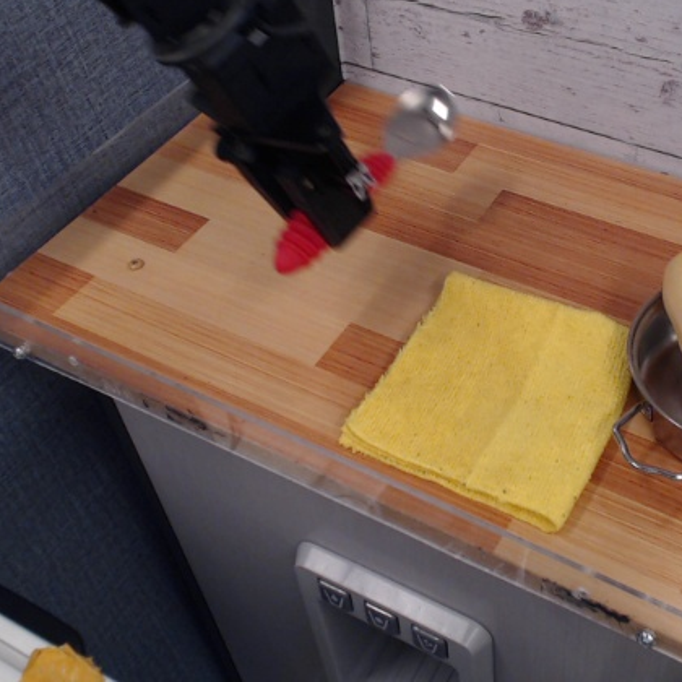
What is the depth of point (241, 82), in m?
0.383
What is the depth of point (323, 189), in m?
0.407
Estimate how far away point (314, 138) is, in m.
0.376
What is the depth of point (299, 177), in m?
0.397
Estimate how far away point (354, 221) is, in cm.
43.6
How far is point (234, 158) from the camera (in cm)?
42.9
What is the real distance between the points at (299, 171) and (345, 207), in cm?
3.8
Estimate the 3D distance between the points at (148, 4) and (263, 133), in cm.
6.4
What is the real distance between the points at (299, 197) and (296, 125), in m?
0.036
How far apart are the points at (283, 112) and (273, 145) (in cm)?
2.6
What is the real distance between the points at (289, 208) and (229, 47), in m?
0.095
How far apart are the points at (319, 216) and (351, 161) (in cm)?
3.8
